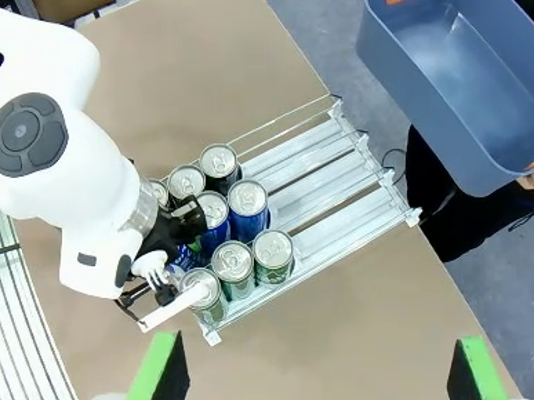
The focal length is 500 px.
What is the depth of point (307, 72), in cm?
87.7
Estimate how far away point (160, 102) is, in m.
0.834
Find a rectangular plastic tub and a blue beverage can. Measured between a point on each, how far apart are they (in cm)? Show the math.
Rectangular plastic tub: at (478, 77), depth ≈ 62.5 cm
Blue beverage can: at (247, 196), depth ≈ 63.2 cm
Offset across the image ≈ 34.6 cm
Depth offset = 63.2 - 62.5 = 0.7 cm
Total distance = sqrt(offset across the image^2 + depth offset^2) = sqrt(34.6^2 + 0.7^2) = 34.6 cm
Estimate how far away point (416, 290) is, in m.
0.749
